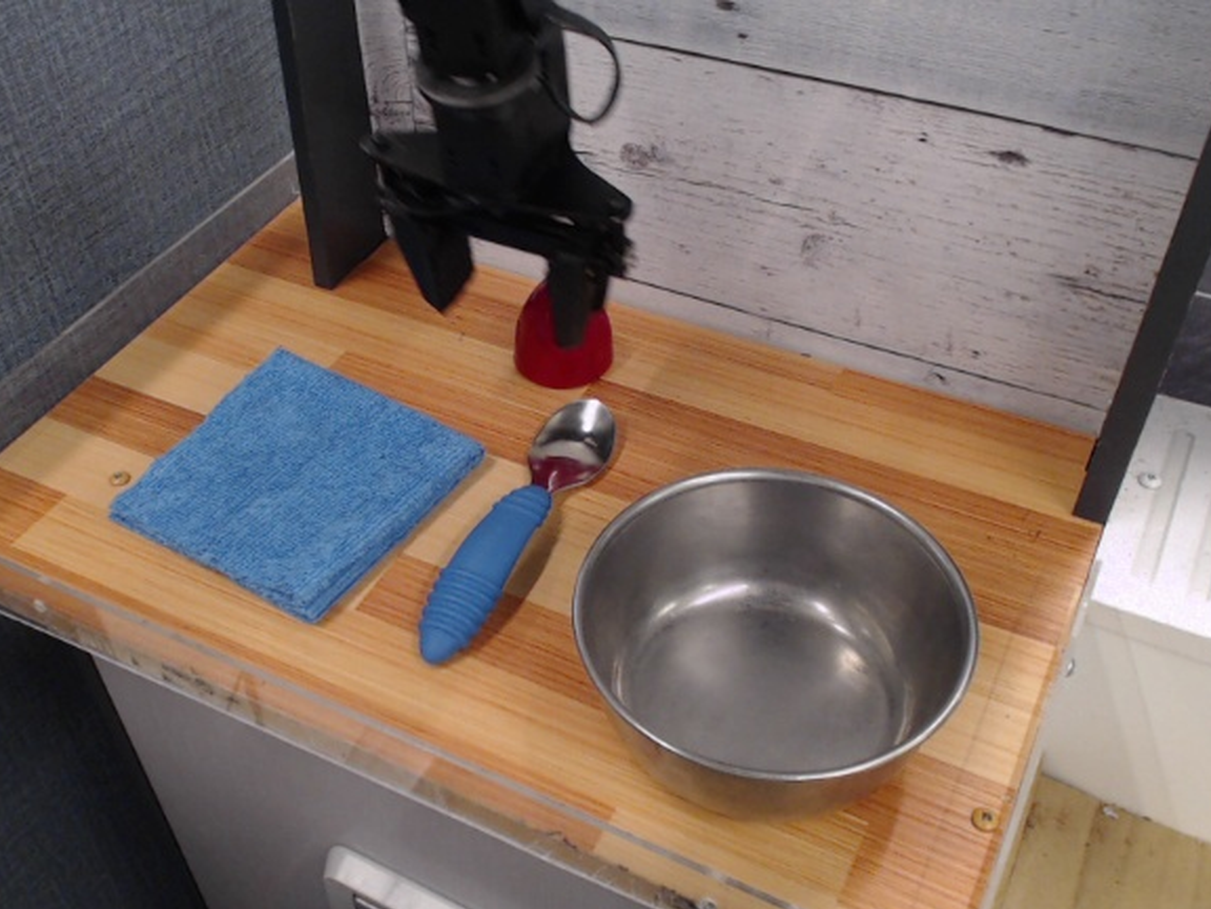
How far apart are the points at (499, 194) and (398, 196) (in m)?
0.048
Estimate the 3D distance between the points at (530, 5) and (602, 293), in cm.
12.5
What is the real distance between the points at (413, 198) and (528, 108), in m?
0.063
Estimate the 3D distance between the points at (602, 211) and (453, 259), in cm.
8.6
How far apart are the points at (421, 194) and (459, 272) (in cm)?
4.5
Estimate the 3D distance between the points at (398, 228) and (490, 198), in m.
0.048
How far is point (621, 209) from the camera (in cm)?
42.5
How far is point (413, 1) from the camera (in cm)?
37.8
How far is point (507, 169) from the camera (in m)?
0.420
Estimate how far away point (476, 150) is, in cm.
41.9
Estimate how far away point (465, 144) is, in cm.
41.9
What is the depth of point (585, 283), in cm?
44.3
